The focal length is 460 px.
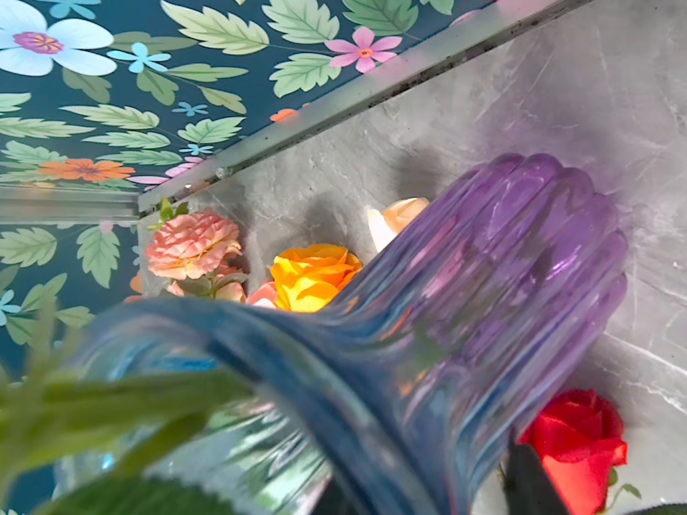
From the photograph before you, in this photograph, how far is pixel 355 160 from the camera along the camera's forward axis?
0.371m

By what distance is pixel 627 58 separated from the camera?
0.222m

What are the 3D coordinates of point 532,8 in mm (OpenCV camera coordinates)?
(121, -151, 266)

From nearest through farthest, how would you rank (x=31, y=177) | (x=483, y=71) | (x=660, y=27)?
(x=660, y=27) → (x=483, y=71) → (x=31, y=177)

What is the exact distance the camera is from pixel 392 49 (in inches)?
13.50

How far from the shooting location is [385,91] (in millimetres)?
356

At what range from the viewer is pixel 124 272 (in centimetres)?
72.4

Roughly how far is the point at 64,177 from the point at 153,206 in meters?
0.093

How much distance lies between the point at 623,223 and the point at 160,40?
0.316m

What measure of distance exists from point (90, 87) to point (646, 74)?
388 millimetres

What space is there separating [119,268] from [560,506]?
730mm

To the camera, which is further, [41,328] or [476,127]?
[41,328]

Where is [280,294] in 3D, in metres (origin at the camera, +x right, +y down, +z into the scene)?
(-0.042, 0.024, 0.362)

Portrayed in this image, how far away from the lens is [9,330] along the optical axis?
2.092ft

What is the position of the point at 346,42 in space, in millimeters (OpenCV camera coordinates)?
(4, -151, 334)

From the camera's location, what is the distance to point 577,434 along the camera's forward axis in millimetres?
215

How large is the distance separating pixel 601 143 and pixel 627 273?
7.0 centimetres

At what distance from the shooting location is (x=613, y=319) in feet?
0.769

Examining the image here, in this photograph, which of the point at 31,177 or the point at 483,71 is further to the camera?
the point at 31,177

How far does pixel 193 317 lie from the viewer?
10.3 centimetres

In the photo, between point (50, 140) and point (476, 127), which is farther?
point (50, 140)

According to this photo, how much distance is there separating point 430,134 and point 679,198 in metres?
0.164

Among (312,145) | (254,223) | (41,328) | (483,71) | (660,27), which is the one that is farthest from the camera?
(41,328)
